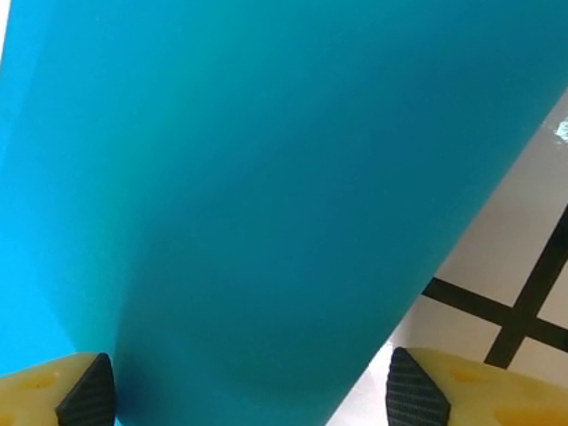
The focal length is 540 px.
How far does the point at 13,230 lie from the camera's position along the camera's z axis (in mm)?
115

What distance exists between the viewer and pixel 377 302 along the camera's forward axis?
0.10 m

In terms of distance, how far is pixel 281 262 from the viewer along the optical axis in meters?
0.10

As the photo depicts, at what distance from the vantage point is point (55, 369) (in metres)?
0.08

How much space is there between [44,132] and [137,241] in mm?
29

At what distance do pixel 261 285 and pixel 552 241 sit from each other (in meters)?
0.05

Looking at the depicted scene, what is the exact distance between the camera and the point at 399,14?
7.9 cm

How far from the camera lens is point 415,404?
84 mm

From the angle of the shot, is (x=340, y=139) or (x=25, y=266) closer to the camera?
(x=340, y=139)

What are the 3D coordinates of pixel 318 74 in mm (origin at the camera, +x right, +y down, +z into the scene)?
(5, -22, 84)

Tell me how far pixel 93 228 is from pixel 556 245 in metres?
0.08

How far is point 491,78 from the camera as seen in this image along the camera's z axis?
7.9 cm

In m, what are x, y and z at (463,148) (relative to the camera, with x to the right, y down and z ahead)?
(0.027, -0.010, 0.084)

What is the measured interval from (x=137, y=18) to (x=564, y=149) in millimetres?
72

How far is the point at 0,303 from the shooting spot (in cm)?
12.3

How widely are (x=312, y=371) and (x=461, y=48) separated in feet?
0.20

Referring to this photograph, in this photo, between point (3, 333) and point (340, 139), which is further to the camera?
point (3, 333)

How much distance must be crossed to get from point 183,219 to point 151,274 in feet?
0.04

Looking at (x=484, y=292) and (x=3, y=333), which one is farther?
(x=3, y=333)

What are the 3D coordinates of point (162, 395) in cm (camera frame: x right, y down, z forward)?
(-2.5, 3.7, 10.9)

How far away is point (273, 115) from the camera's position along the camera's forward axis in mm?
88
